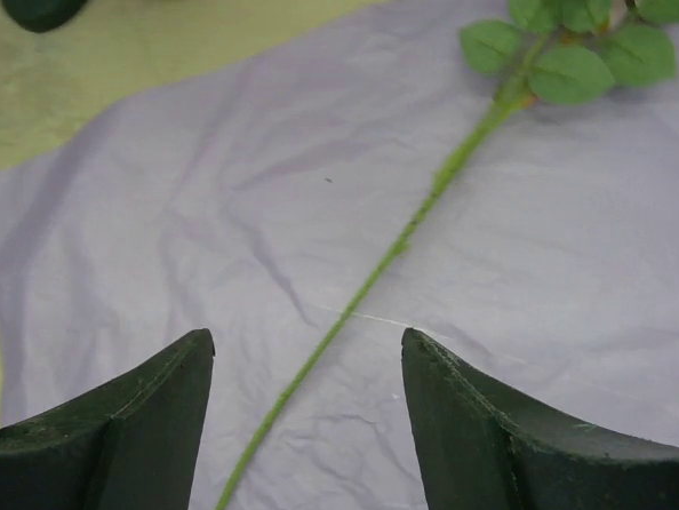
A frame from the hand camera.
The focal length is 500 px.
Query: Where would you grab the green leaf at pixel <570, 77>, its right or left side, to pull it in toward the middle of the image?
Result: Left.
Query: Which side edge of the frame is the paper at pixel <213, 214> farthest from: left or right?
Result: Right.
